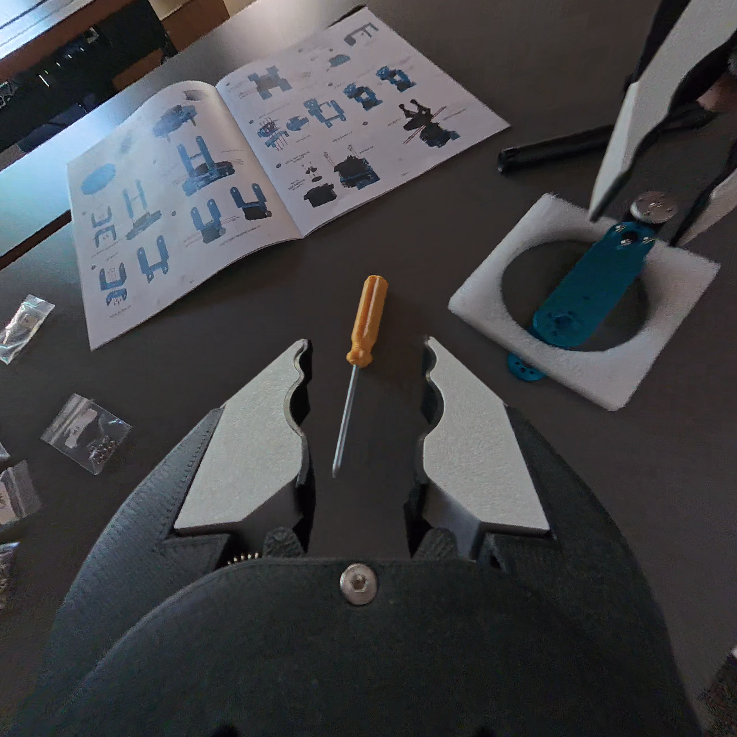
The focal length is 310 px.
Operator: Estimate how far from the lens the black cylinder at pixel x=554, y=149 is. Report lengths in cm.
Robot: Roughly 24.3 centimeters.
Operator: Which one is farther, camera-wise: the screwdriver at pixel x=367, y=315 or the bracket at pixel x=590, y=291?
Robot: Probably the screwdriver.
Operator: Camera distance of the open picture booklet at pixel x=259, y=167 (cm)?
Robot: Depth: 30.9 centimeters.
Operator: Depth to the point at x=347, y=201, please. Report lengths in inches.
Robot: Depth: 10.8 inches.
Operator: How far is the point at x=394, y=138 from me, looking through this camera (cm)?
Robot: I'd estimate 29.5 centimeters.
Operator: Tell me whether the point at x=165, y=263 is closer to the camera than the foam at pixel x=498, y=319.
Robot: no
